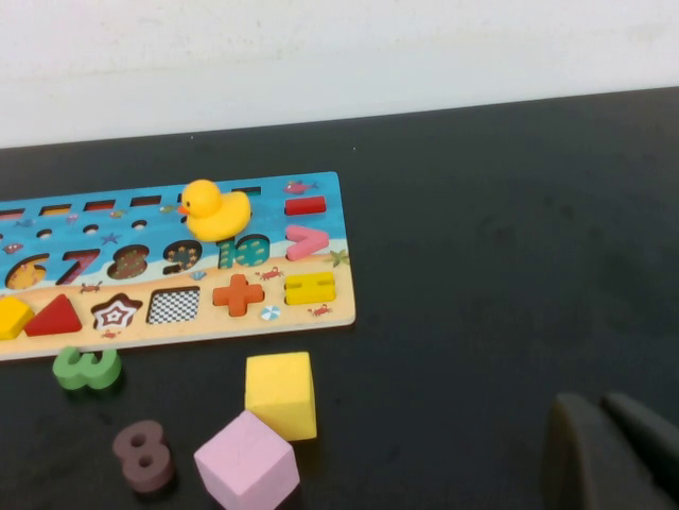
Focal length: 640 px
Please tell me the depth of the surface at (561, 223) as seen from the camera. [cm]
Approximately 49.5 cm.
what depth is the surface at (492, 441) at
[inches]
Approximately 14.0 in.
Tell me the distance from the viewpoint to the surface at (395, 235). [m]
Approximately 0.496 m.
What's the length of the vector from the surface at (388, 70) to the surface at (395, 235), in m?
Approximately 0.211 m.
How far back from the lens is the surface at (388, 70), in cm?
Approximately 62.6 cm.
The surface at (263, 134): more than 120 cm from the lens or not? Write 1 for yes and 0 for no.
0
